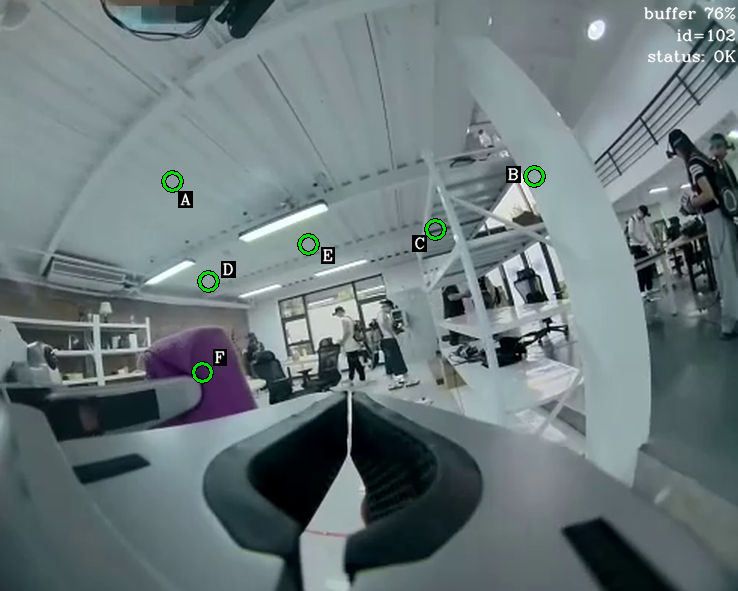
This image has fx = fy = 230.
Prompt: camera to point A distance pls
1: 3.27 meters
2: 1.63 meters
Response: 2: 1.63 meters

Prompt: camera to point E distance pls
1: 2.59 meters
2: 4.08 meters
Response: 2: 4.08 meters

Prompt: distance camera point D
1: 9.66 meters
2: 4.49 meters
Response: 2: 4.49 meters

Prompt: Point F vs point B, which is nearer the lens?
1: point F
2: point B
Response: 1: point F

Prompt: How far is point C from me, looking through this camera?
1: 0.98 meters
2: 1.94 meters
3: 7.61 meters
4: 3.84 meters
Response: 2: 1.94 meters

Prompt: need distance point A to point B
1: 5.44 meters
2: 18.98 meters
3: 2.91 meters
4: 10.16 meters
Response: 3: 2.91 meters

